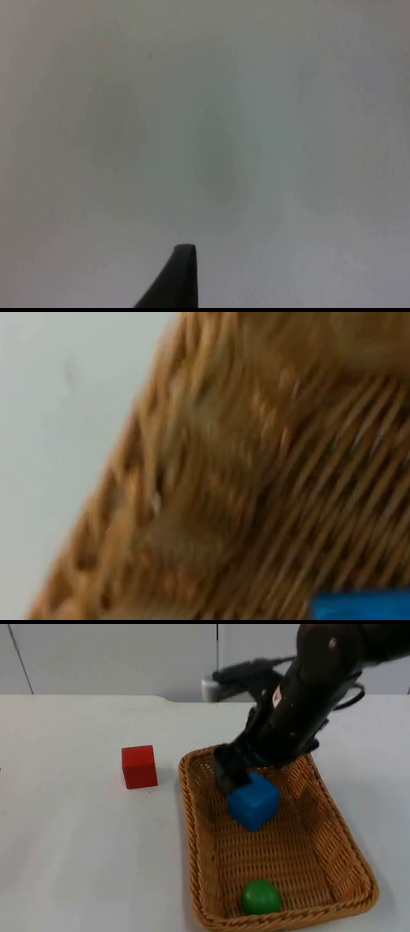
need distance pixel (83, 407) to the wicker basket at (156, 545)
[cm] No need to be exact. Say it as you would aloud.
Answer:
seven centimetres
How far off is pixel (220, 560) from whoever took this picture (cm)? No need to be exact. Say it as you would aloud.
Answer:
twenty centimetres
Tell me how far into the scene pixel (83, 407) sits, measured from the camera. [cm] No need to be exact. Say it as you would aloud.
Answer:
twenty-two centimetres
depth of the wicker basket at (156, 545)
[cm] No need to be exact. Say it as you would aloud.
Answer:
seventeen centimetres
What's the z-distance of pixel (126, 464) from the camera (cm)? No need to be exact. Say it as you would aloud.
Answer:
sixteen centimetres
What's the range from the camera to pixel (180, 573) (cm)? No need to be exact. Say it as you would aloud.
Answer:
nineteen centimetres
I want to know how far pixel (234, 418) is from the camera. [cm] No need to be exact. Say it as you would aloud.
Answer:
seventeen centimetres
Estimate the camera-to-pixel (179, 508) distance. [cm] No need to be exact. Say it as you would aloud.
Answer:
seventeen centimetres
